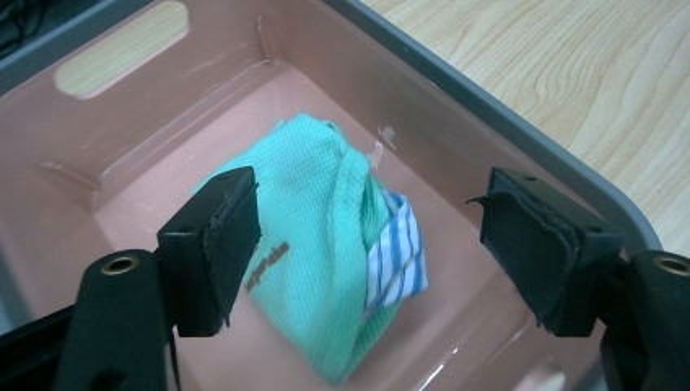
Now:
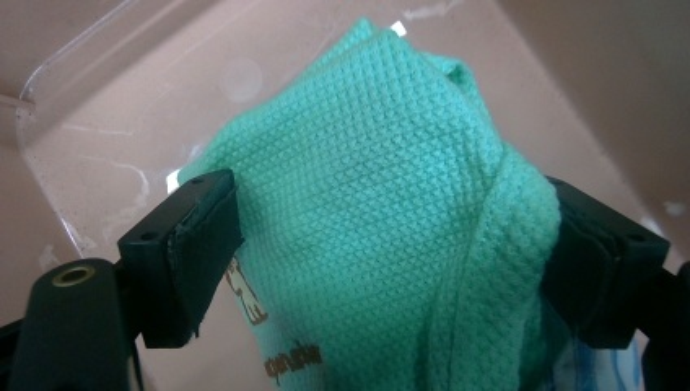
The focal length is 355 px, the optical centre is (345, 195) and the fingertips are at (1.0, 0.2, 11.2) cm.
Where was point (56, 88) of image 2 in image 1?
[116, 178]
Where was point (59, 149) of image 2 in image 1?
[115, 209]
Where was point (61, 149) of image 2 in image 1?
[116, 209]
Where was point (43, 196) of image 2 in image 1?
[103, 236]
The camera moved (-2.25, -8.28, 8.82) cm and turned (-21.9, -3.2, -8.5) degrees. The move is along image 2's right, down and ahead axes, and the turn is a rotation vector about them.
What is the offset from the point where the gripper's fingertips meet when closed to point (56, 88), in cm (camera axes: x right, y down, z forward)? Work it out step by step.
Same point in image 1: (116, 178)
Lens distortion: small
Corrected for the turn = (116, 178) rotated by (21.9, 3.2, 8.5) degrees = (135, -1)
Shift in y = -1 - 88 = -89 px
Pixels from centre = -1 - 195 = -196 px
Depth = (focal length * move down - pixels from centre * move ahead) / shift = (355 * (-8.28) - (-196) * 8.82) / (-89) = (-2939.4 - (-1728.72)) / (-89) = -1210.68 / (-89) = 13.6 cm
Right of the camera ≈ -11.2 cm
Down from the camera ≈ -4.2 cm
Offset = (right, down, depth) - fingertips = (-11.2, -4.2, 13.6) - (1.0, 0.2, 11.2) = (-12.2, -4.4, 2.4) cm
Would the fingertips close on that exact spot? no
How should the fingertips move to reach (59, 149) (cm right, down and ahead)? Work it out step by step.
Same point in image 1: (115, 209)
Lens distortion: small
Corrected for the turn = (115, 209) rotated by (21.9, 3.2, 8.5) degrees = (136, 35)
Shift in y = 35 - 149 = -114 px
Pixels from centre = 35 - 195 = -160 px
Depth = (focal length * move down - pixels from centre * move ahead) / shift = (355 * (-8.28) - (-160) * 8.82) / (-114) = (-2939.4 - (-1411.2)) / (-114) = -1528.2 / (-114) = 13.4 cm
Right of the camera = (x - centre x) * depth / focal length = (59 - 345) * 13.4 / 355 = -10.8 cm
Down from the camera = (y - centre y) * depth / focal length = (149 - 195) * 13.4 / 355 = -1.7 cm
Offset = (right, down, depth) - fingertips = (-10.8, -1.7, 13.4) - (1.0, 0.2, 11.2) = (-11.8, -1.9, 2.2) cm
Would the fingertips close on that exact spot? no
